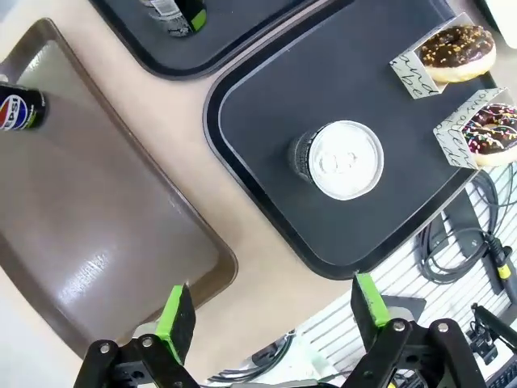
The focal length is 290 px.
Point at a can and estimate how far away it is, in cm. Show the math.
Position in the image: (340, 157)
Opposite edges: (324, 126), (352, 198)
Span in the image = √((352 - 324)² + (198 - 126)²) = 77 px
True span ≈ 5.2 cm
Depth = focal length · true span / span in the image = 290 · 5.2 / 77 = 19.6 cm
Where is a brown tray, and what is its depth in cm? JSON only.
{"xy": [101, 234], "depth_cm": 30.2}
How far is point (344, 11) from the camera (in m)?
0.264
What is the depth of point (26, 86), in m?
0.251
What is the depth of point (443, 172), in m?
0.317
